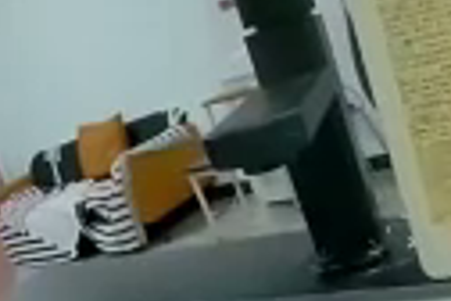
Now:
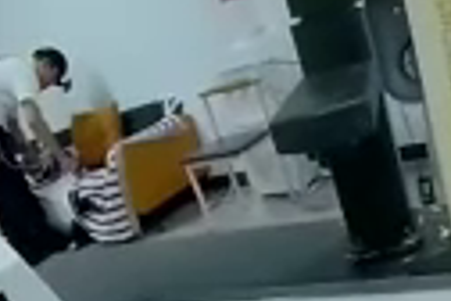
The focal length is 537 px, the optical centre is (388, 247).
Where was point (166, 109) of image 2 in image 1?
[170, 119]
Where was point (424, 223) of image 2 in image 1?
[390, 234]
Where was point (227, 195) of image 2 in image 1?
[232, 203]
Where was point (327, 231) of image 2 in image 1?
[303, 241]
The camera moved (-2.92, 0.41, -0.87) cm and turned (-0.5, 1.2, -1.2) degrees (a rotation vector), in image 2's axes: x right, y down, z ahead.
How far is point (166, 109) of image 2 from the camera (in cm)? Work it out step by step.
In image 1: (170, 119)
Lens distortion: too large to triangulate
Depth by eye ≈ 319.3 cm
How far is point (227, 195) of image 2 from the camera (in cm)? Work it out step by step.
In image 1: (232, 203)
Lens distortion: small
Corrected for the turn = (232, 203) rotated by (0.5, -1.2, 1.2) degrees = (221, 195)
Shift in x = 221 - 227 = -6 px, too small to triangulate
Depth by eye ≈ 304.3 cm
